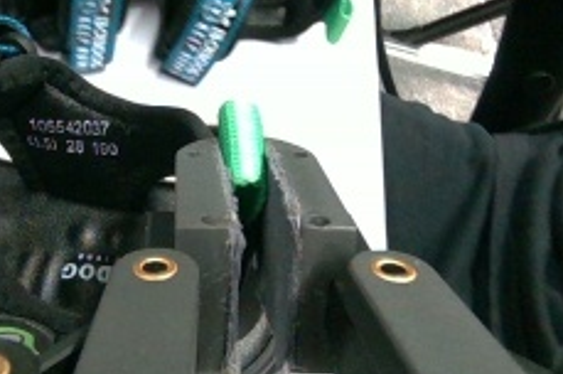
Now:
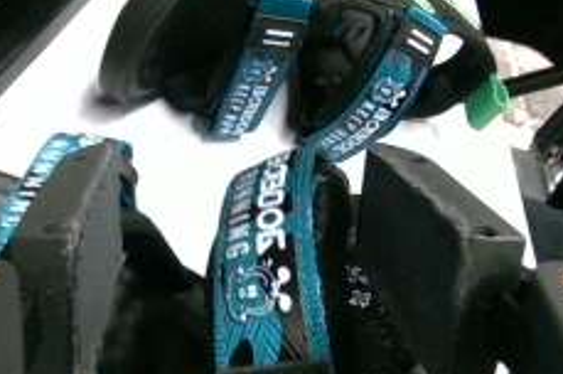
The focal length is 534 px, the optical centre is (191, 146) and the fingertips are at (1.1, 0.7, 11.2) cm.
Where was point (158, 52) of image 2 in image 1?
out of view
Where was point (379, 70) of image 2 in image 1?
out of view
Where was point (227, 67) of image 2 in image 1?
[65, 2]
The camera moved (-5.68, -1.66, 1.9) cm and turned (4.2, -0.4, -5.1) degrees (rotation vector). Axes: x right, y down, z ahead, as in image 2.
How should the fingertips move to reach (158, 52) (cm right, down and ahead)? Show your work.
Match in image 1: out of view, so can't triangulate
Depth by eye ≈ 20.1 cm
Right of the camera = (x - centre x) * depth / focal length = (158 - 191) * 20.1 / 534 = -1.2 cm
Down from the camera = (y - centre y) * depth / focal length = (52 - 146) * 20.1 / 534 = -3.5 cm
Offset = (right, down, depth) - fingertips = (-1.2, -3.5, 20.1) - (1.1, 0.7, 11.2) = (-2.3, -4.2, 8.9) cm
Would the fingertips close on that exact spot? no
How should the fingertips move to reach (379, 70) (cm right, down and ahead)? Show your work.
Match in image 1: out of view, so can't triangulate
Depth by eye ≈ 19.5 cm
Right of the camera = (x - centre x) * depth / focal length = (379 - 191) * 19.5 / 534 = 6.9 cm
Down from the camera = (y - centre y) * depth / focal length = (70 - 146) * 19.5 / 534 = -2.8 cm
Offset = (right, down, depth) - fingertips = (6.9, -2.8, 19.5) - (1.1, 0.7, 11.2) = (5.8, -3.5, 8.3) cm
Would the fingertips close on that exact spot? no
